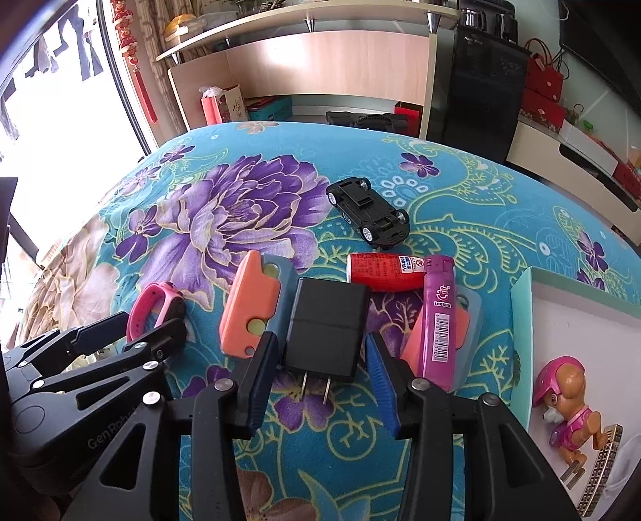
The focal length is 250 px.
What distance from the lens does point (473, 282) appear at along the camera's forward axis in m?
0.156

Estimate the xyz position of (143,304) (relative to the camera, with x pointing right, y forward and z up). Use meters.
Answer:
(-0.135, 0.153, -0.022)

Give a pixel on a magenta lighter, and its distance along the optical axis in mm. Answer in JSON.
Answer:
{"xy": [437, 321], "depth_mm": 117}

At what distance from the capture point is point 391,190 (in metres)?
0.210

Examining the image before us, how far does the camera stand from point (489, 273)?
0.157m

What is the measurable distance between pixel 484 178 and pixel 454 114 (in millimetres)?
930

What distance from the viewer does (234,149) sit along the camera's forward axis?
0.295 m

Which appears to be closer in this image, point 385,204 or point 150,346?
point 150,346

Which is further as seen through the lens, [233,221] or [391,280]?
[233,221]

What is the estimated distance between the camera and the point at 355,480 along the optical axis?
0.094 meters

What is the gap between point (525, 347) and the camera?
0.103 meters

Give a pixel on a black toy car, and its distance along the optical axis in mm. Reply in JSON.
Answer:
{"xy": [369, 217], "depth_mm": 168}

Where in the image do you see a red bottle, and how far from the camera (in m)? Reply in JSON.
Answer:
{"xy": [381, 271], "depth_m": 0.148}

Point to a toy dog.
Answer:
(569, 393)

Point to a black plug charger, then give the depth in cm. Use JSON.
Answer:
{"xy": [327, 321], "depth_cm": 12.3}

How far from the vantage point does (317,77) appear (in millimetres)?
1022

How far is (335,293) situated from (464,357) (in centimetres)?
8.2

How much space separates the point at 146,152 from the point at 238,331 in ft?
5.413

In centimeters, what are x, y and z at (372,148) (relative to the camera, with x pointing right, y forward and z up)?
(6.2, 25.5, 14.9)

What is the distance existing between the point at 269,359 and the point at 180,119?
5.038 feet

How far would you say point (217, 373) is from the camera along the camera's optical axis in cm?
13.2

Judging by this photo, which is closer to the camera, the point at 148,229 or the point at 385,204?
the point at 385,204
